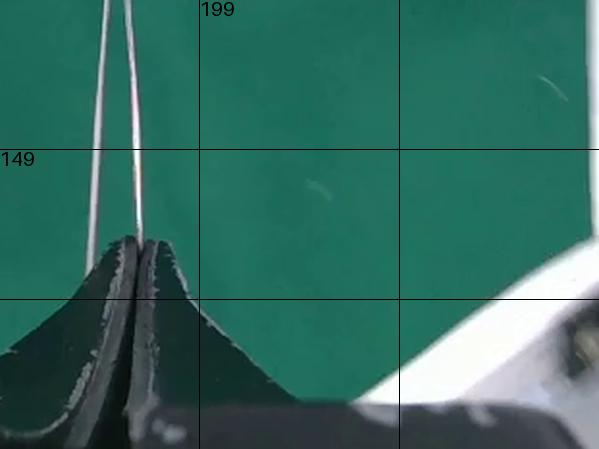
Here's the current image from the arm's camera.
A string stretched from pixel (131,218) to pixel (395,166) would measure 0.161 meters.
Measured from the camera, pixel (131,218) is 0.330 meters away.
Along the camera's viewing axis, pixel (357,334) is 0.454 meters out.
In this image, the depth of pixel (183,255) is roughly 0.355 meters.
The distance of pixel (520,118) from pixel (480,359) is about 0.170 meters.
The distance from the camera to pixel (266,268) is 0.391 meters.
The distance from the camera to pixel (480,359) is 0.550 meters.
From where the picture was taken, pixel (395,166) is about 0.427 meters away.
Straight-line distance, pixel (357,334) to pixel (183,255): 0.140 meters.
